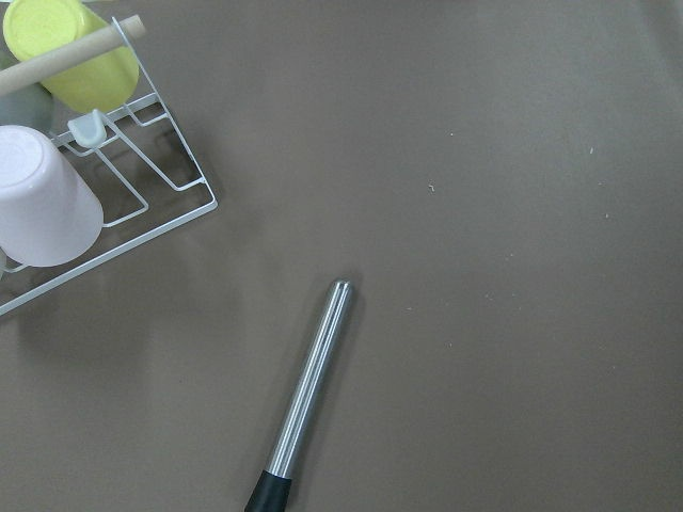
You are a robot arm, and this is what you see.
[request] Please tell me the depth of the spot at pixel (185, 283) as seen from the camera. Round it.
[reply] 0.45 meters or so.
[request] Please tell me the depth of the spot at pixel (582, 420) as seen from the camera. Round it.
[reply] 0.44 meters or so.
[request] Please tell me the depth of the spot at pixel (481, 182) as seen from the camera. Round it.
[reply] 0.50 meters or so.
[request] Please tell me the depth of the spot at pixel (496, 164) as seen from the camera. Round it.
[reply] 0.51 meters or so.
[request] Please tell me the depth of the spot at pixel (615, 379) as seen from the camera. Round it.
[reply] 0.46 meters or so.
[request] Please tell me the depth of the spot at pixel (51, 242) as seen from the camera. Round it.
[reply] 0.34 meters or so.
